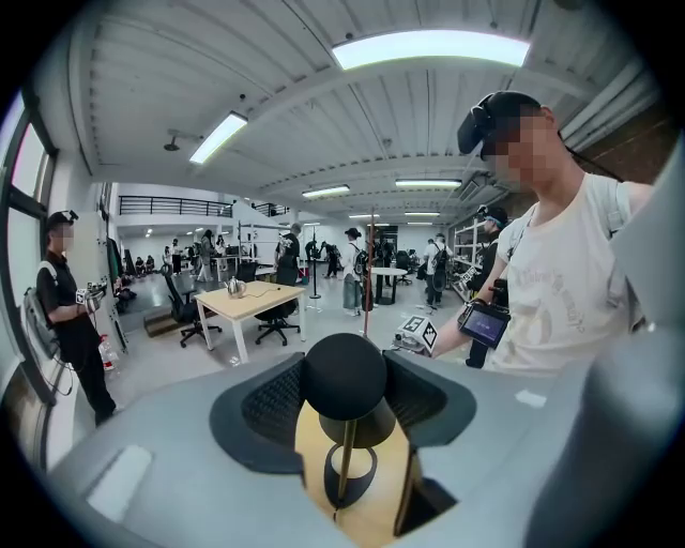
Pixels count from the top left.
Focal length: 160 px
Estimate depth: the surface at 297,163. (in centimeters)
In camera coordinates, the surface at 297,163 has a depth of 267 centimeters.
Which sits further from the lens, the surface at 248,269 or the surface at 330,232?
In terms of distance to the camera, between the surface at 330,232 and the surface at 248,269 the larger belongs to the surface at 330,232.
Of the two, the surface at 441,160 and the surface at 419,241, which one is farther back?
Of the surface at 441,160 and the surface at 419,241, the one farther from the camera is the surface at 419,241.
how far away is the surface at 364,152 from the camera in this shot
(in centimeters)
The estimated depth of the surface at 364,152 from the camera is 233 centimeters.
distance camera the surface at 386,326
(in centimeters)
In camera coordinates, the surface at 386,326 has a depth of 260 centimeters.
